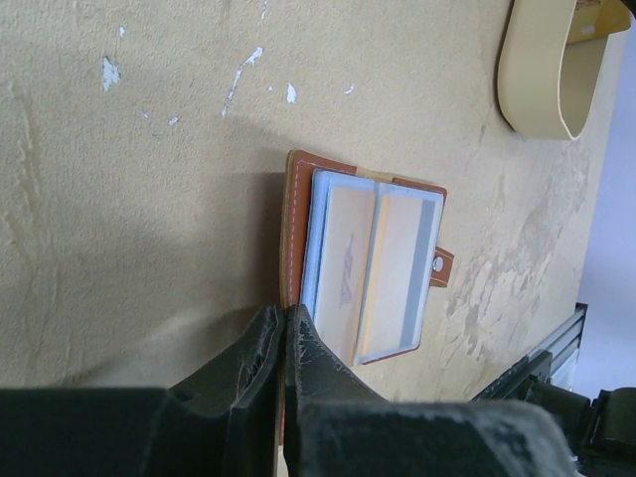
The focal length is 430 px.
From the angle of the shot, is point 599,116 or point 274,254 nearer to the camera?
point 274,254

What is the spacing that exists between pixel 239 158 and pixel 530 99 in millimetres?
226

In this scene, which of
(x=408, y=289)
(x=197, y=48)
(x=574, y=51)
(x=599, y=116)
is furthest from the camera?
(x=599, y=116)

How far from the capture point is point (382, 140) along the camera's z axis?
0.721ft

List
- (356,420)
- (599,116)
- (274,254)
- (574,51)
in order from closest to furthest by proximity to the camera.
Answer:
(356,420)
(274,254)
(574,51)
(599,116)

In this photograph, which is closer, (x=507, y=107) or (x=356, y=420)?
(x=356, y=420)

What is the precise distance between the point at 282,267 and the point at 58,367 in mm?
73

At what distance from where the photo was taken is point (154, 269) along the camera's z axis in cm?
13.9

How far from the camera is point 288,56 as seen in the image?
0.545ft

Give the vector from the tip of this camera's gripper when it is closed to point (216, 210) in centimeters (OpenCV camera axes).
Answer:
(-2.6, -3.7, 0.6)

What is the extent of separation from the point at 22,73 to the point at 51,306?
62 millimetres

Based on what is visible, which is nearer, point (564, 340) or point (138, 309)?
point (138, 309)

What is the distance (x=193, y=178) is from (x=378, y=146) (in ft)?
0.352

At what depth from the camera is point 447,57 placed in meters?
0.253

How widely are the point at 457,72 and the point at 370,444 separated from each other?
0.275 metres

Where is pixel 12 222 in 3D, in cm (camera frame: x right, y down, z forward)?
(-7.9, -0.4, 10.8)

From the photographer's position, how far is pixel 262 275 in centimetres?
17.6

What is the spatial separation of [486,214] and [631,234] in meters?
0.439

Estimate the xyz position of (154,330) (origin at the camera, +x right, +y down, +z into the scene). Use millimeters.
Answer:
(-56, 31, 143)

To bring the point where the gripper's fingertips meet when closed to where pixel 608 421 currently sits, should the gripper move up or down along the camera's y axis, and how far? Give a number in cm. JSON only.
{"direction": "down", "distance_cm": 14.4}

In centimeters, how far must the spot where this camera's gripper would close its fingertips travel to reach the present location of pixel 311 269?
1.8

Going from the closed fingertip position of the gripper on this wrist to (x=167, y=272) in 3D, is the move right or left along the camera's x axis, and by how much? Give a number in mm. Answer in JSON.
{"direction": "left", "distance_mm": 40}

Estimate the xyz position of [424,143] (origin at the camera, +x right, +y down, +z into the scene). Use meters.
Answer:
(0.062, -0.055, 0.251)

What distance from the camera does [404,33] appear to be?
21.8 cm

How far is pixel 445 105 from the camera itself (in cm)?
26.2

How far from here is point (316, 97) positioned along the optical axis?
0.594 feet

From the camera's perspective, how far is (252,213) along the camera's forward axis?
166 millimetres
